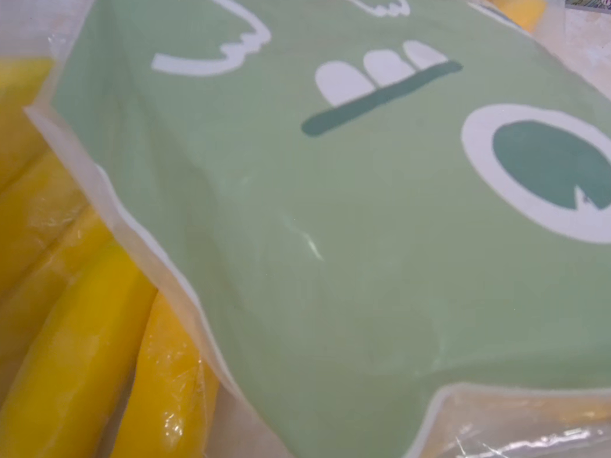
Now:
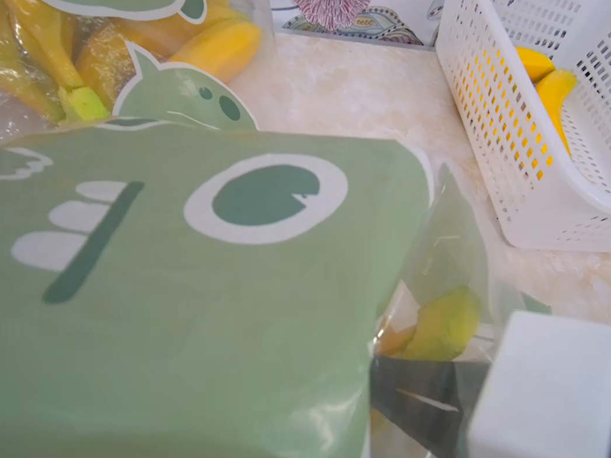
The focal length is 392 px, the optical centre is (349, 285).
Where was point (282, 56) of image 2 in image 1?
[558, 34]
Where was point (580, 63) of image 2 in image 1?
out of view
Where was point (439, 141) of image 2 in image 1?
out of view
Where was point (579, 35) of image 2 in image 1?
out of view
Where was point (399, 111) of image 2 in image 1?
out of view
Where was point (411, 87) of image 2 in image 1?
out of view
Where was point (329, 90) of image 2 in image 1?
out of view
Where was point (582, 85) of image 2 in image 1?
out of view
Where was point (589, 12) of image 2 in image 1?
out of view
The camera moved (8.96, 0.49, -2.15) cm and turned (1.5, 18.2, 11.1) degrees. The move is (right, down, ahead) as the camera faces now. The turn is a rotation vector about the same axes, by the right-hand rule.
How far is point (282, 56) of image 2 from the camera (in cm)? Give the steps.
In image 1: (558, 34)
Lens distortion: small, but non-square pixels can throw off triangulation
Depth ~ 38.5 cm
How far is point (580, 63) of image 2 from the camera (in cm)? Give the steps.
In image 1: out of view, so can't triangulate
Depth ~ 49.7 cm
